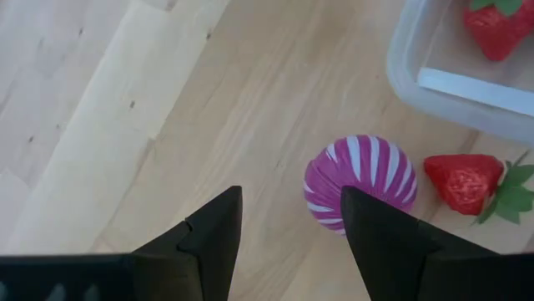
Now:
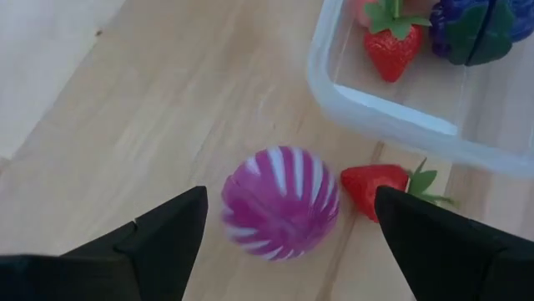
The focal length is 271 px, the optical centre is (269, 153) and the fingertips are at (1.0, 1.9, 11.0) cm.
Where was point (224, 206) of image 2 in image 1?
[306, 187]
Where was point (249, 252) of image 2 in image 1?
[325, 226]
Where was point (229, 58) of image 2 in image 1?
[316, 46]
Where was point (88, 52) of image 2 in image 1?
[200, 54]
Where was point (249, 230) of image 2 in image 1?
[325, 208]
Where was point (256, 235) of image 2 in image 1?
[331, 213]
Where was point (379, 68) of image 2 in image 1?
[481, 47]
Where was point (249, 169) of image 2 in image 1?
[328, 156]
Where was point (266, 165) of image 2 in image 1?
[343, 153]
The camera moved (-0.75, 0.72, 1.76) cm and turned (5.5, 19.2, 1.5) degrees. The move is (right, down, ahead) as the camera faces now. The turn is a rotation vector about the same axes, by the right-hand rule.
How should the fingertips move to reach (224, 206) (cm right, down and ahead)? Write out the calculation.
Match in image 1: (306, 187)
Lens distortion: small, but the parallax is too slight for a reliable depth
Estimated depth ~ 11.9 cm
Right of the camera = (x - centre x) * depth / focal length = (224 - 269) * 11.9 / 271 = -2.0 cm
Down from the camera = (y - centre y) * depth / focal length = (206 - 153) * 11.9 / 271 = 2.3 cm
From the fingertips = (right, down, depth) - fingertips = (-2.0, 2.3, 11.9) - (1.0, 1.9, 11.0) = (-3.0, 0.4, 0.9) cm
Between the fingers? maybe
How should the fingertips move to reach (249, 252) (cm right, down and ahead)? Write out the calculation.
Match in image 1: (325, 226)
Lens distortion: small
With the camera's turn undone = (325, 226) rotated by (-5.5, -19.2, -1.5) degrees = (236, 253)
Shift in x = 236 - 249 = -13 px
Pixels from centre = 236 - 269 = -33 px
Depth = (focal length * move right - pixels from centre * move ahead) / shift = (271 * (-0.75) - (-33) * 1.76) / (-13) = (-203.25 - (-58.08)) / (-13) = -145.17 / (-13) = 11.2 cm
Right of the camera = (x - centre x) * depth / focal length = (249 - 269) * 11.2 / 271 = -0.8 cm
Down from the camera = (y - centre y) * depth / focal length = (252 - 153) * 11.2 / 271 = 4.1 cm
From the fingertips = (right, down, depth) - fingertips = (-0.8, 4.1, 11.2) - (1.0, 1.9, 11.0) = (-1.8, 2.2, 0.2) cm
Between the fingers? no
